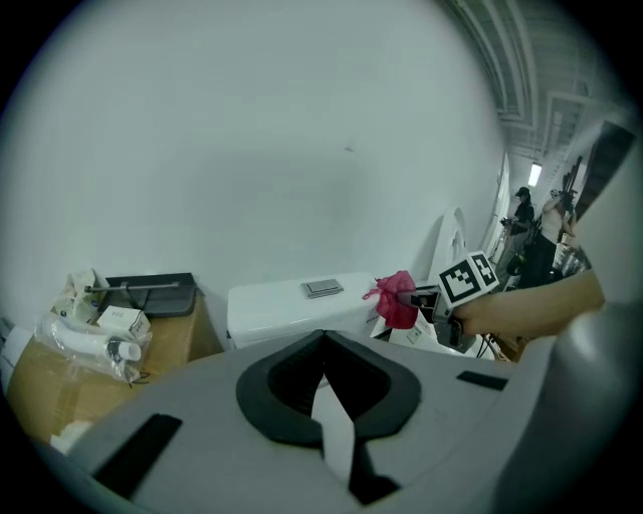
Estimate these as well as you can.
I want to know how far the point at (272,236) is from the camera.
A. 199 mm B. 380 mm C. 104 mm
B
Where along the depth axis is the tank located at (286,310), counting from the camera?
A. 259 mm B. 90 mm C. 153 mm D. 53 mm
A
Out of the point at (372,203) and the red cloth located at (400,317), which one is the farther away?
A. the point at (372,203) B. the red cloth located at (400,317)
A
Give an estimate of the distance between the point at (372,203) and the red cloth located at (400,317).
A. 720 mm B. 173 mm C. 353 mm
C
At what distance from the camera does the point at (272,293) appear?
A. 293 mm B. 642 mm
A
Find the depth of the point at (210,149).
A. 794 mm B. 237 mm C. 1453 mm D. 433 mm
B
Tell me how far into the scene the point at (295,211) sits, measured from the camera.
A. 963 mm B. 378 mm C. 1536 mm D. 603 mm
B
